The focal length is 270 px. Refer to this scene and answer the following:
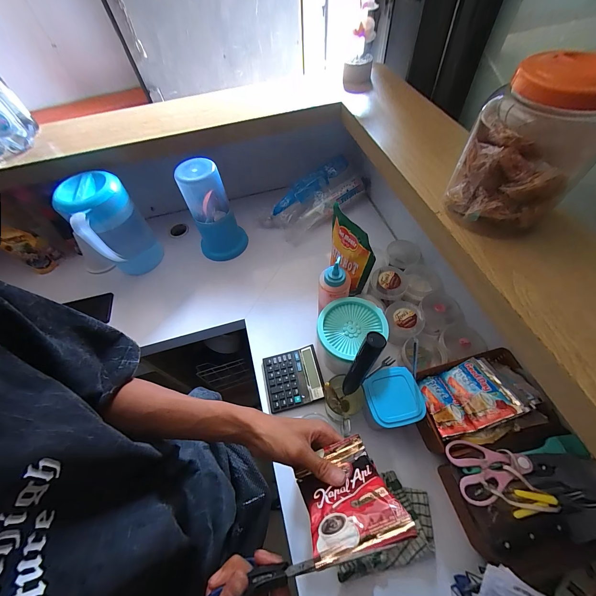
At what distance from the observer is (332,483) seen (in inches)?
11.26

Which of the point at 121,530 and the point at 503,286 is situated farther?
the point at 503,286

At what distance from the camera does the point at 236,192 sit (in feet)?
3.310

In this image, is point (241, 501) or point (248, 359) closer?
point (241, 501)

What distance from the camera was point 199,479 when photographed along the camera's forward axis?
16.13 inches

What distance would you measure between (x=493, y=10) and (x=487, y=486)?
0.981 meters

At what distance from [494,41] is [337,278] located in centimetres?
71.3

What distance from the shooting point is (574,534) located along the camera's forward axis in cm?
37.8

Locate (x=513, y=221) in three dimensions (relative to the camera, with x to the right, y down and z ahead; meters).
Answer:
(0.338, -0.120, 0.422)

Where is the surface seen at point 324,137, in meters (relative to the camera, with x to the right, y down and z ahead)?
(0.078, -0.472, 0.792)

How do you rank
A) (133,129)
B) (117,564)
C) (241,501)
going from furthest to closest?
1. (133,129)
2. (241,501)
3. (117,564)

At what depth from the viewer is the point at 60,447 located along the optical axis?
0.225 metres

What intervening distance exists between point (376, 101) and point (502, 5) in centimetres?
30.0

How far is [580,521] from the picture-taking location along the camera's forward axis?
385 mm

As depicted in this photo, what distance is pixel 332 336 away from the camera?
20.91 inches

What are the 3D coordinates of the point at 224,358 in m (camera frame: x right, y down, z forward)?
(-0.290, 0.239, 1.061)

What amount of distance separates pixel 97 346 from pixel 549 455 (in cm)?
71.0

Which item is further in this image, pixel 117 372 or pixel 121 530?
pixel 117 372

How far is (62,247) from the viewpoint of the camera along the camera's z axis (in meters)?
0.851

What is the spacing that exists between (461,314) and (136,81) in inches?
71.10

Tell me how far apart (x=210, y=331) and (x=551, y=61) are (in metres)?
0.778

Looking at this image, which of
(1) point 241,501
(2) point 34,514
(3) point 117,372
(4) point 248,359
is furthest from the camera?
(4) point 248,359

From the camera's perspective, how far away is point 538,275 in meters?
0.394
